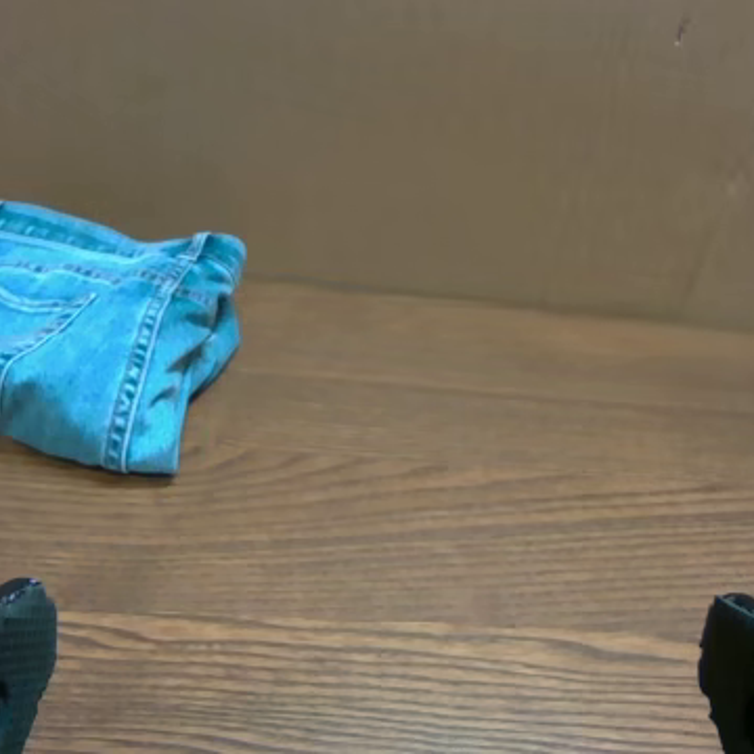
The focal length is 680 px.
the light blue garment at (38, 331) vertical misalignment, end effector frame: down: 2.8 inches
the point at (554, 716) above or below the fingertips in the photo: below
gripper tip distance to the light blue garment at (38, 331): 13.6 inches
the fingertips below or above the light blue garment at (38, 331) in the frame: below
